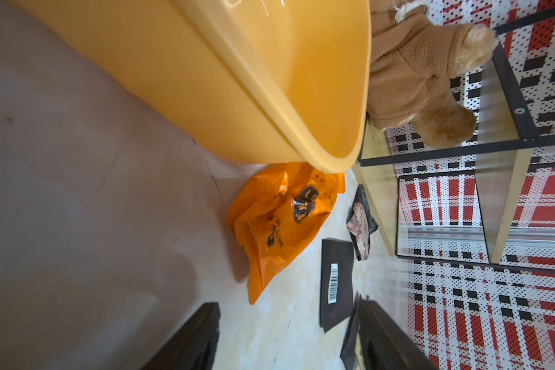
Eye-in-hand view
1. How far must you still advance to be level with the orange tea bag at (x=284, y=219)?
54 mm
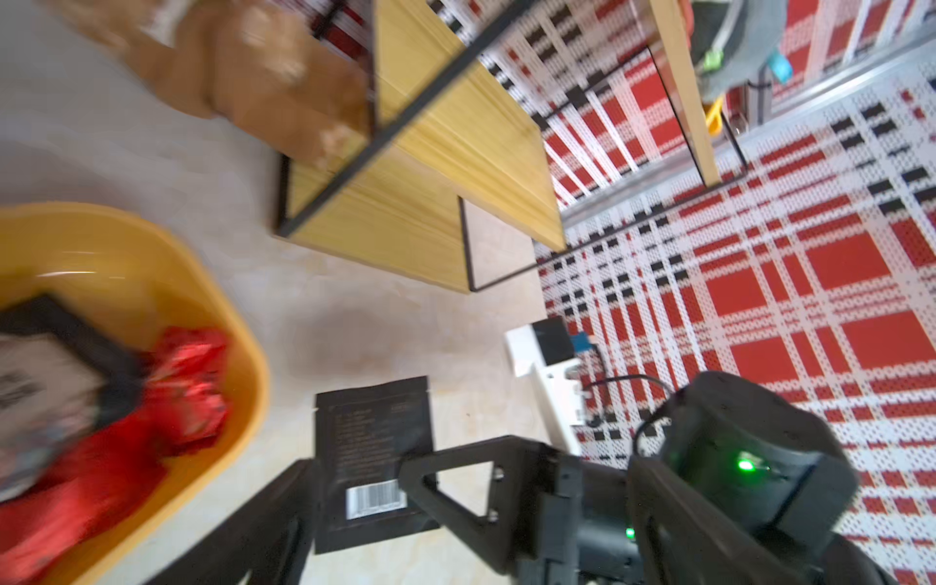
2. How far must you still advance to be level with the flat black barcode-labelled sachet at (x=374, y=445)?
86 mm
